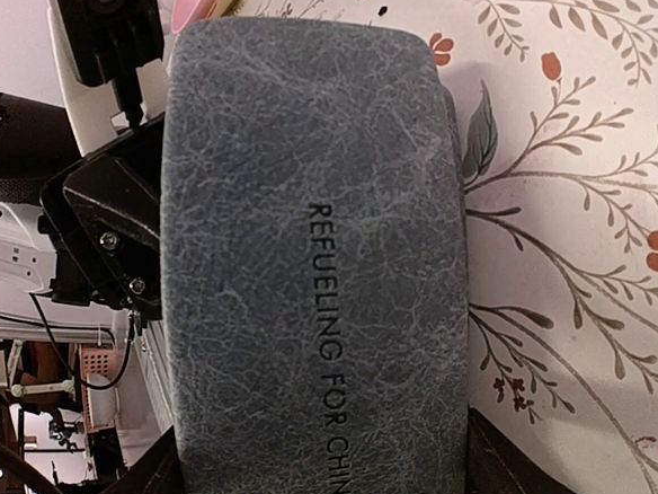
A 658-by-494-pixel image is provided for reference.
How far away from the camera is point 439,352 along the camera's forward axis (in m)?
0.082

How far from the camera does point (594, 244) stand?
0.269 ft

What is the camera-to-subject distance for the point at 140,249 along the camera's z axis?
12.5 centimetres

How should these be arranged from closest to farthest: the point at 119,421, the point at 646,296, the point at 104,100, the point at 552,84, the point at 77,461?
1. the point at 646,296
2. the point at 552,84
3. the point at 104,100
4. the point at 119,421
5. the point at 77,461

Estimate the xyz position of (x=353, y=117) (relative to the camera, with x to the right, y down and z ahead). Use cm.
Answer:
(0.5, -2.9, 8.2)

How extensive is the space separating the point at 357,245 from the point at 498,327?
0.178 ft

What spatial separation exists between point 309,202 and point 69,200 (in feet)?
0.293

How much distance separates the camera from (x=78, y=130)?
5.44 inches

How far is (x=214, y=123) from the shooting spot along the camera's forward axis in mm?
75

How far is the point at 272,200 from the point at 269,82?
1.04 inches

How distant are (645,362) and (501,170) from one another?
68mm

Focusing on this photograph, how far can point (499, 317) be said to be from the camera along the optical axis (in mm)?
103

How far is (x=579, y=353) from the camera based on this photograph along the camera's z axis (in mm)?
82

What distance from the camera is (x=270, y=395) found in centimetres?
7.4

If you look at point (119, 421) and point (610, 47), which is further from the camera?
point (119, 421)

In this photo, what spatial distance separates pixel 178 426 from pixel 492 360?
86 millimetres

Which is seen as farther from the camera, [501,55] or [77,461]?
[77,461]

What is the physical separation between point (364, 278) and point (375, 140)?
0.030 metres

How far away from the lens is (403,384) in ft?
0.263

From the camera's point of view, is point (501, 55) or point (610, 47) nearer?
point (610, 47)

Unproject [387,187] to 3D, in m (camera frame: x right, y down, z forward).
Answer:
(0.013, -0.013, 0.082)

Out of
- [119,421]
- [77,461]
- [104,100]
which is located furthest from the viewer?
[77,461]

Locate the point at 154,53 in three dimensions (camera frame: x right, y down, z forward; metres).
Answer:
(-0.065, -0.071, 0.120)
